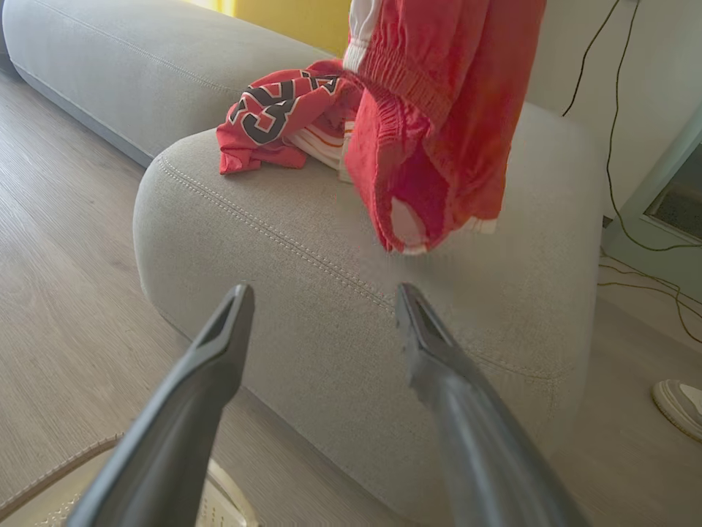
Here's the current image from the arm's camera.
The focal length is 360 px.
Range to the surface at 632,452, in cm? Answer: The depth is 69.2 cm.
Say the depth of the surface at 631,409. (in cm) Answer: Depth: 77.2 cm.
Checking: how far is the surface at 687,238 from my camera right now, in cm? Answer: Looks like 114.4 cm.
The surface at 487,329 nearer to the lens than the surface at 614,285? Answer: Yes.
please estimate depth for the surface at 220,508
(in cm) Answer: I'd say 35.0 cm.
